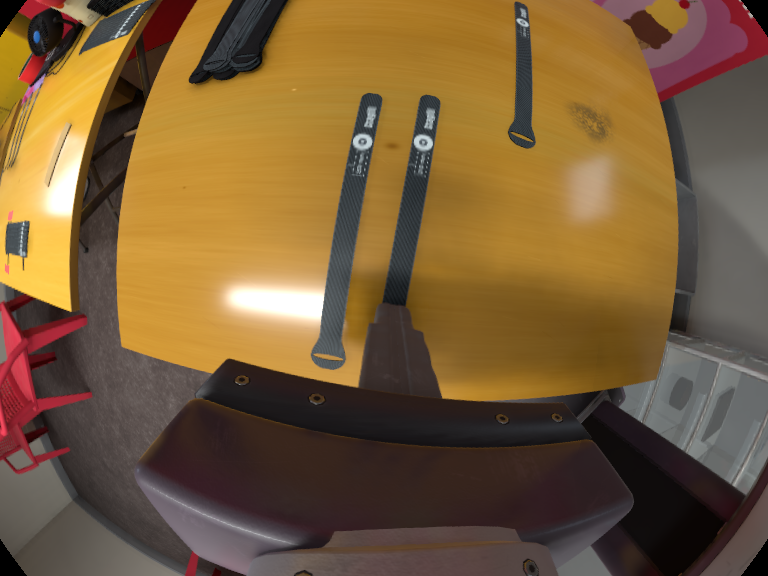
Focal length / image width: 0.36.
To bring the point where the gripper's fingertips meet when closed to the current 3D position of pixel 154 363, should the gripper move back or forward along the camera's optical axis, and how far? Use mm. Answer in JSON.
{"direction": "forward", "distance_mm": 530}

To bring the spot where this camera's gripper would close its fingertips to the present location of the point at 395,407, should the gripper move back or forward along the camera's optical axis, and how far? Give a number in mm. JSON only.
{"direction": "back", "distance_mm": 118}

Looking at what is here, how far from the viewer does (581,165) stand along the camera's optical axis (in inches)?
7.04

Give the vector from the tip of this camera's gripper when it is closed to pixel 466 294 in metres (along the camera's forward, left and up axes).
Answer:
(0.003, -0.053, 0.018)

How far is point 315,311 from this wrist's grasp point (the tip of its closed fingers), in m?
0.052

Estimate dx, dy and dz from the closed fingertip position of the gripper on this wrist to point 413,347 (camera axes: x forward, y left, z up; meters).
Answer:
(-0.060, -0.009, -0.005)

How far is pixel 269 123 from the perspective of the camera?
17.0cm

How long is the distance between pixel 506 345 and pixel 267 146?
0.762 ft

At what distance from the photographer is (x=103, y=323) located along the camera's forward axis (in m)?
0.693

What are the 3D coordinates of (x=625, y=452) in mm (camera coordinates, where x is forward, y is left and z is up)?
(335, -490, -334)

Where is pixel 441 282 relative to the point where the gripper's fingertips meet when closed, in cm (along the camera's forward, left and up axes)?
(0.2, -3.5, 2.6)

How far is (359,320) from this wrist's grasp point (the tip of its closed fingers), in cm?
2.1

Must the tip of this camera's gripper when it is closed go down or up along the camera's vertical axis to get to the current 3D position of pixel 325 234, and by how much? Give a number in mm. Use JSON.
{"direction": "up", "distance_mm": 58}

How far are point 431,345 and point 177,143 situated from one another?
10.58 inches

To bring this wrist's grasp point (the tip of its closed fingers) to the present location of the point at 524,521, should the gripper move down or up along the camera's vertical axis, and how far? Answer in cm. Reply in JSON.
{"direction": "down", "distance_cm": 2.1}

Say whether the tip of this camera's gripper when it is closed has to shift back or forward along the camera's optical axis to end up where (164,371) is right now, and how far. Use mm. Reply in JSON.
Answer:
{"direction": "forward", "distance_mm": 534}

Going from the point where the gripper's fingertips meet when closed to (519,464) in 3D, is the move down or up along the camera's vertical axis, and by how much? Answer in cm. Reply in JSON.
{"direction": "down", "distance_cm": 1.8}

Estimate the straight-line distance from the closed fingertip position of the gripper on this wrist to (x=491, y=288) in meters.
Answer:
0.076

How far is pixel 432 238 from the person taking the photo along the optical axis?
0.183 meters

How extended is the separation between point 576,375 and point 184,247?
0.350m
